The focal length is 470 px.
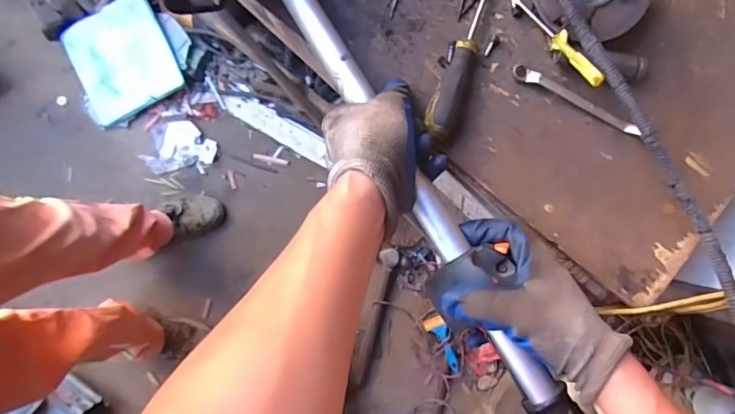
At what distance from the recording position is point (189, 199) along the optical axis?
4.250 ft

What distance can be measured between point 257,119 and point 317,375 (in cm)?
114.0

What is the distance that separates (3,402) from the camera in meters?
0.856

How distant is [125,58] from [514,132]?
3.963 feet

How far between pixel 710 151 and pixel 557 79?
155mm

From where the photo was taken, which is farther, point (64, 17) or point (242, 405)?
point (64, 17)

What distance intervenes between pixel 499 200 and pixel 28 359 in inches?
33.90

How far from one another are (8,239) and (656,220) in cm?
78.6

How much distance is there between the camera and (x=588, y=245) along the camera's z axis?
389 mm

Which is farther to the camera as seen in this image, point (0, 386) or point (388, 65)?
point (0, 386)

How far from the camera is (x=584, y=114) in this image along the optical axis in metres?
0.403

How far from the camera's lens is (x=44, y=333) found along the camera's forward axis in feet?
3.065

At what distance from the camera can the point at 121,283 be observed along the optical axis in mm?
1373

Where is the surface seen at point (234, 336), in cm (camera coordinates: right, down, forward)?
(-6.6, 6.7, 25.4)

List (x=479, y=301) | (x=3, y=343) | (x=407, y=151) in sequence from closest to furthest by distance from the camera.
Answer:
(x=479, y=301) → (x=407, y=151) → (x=3, y=343)

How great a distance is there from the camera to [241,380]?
0.233 metres

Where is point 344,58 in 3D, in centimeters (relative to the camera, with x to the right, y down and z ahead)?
(-1.7, -12.5, 40.5)

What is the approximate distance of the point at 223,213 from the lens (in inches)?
51.12

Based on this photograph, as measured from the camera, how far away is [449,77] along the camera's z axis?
40.7cm

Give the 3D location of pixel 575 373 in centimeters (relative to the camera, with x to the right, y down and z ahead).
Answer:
(14.8, 11.9, 31.6)

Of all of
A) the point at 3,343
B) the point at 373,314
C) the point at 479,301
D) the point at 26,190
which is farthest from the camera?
the point at 26,190

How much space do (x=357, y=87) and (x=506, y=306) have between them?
0.216 meters

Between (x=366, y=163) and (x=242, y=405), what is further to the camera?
(x=366, y=163)
